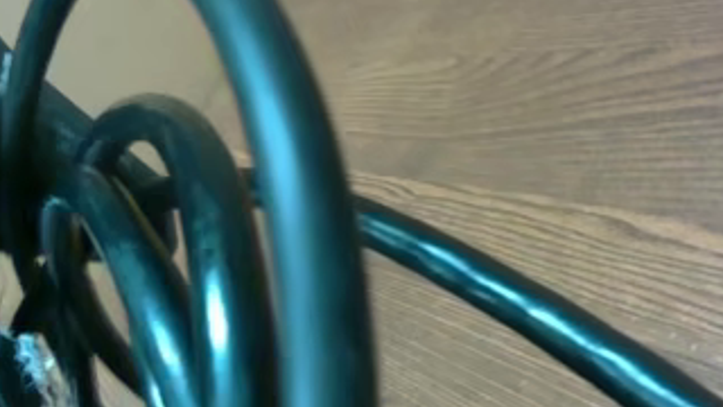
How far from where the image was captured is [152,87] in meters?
0.99

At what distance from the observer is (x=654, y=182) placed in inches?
17.91

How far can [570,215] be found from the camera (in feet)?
1.58

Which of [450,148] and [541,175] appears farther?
[450,148]

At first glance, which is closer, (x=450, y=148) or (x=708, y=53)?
(x=708, y=53)

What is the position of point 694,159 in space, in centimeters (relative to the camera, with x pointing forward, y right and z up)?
(44.7, 18.7, 2.4)

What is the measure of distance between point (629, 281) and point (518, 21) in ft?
0.91

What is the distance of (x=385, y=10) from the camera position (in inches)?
31.44

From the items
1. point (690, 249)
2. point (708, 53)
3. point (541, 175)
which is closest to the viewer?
point (690, 249)

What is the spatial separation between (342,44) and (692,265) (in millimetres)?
507

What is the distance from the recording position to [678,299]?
1.327 feet

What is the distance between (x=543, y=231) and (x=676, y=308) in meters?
0.11

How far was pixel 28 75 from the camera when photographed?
0.10 m

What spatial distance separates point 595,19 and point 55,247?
52.2 cm

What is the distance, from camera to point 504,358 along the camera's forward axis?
0.46 m

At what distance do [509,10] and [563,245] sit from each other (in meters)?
0.26

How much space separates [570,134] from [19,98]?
1.514 feet

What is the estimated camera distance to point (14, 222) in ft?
0.39

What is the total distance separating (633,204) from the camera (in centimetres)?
45.5

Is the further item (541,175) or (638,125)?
(541,175)

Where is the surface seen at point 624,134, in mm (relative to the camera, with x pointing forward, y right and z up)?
(490, 163, 42)

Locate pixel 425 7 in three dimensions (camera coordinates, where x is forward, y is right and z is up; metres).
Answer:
(0.745, 0.059, 0.190)

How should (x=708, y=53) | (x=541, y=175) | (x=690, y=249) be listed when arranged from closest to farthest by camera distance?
(x=690, y=249)
(x=708, y=53)
(x=541, y=175)
